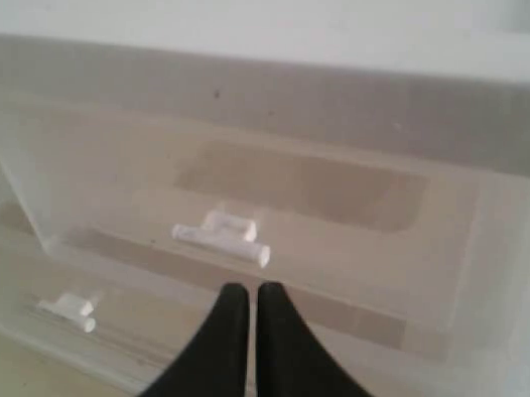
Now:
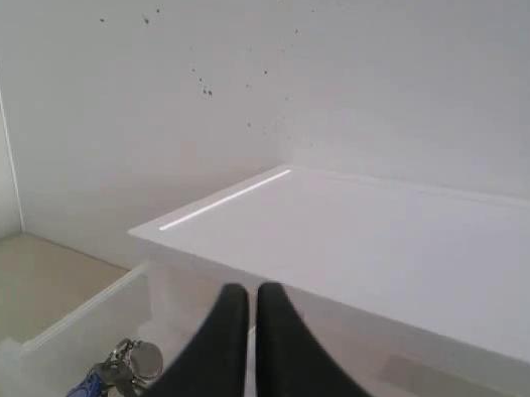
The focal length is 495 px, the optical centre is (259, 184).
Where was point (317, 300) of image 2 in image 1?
out of view
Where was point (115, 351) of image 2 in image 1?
out of view
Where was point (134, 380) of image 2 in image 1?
out of view
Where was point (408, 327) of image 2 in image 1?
[123, 51]
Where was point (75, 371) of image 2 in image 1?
out of view
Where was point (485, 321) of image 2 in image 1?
[306, 13]
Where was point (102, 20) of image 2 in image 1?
out of view
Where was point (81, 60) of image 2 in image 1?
out of view
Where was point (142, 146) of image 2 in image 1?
out of view
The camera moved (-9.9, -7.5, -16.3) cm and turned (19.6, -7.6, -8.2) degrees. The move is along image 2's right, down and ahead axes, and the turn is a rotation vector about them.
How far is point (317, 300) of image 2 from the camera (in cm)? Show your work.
Match in image 1: out of view, so can't triangulate
Depth: about 32.1 cm
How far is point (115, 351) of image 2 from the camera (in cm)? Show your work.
Match in image 1: out of view, so can't triangulate
Depth: about 38.7 cm
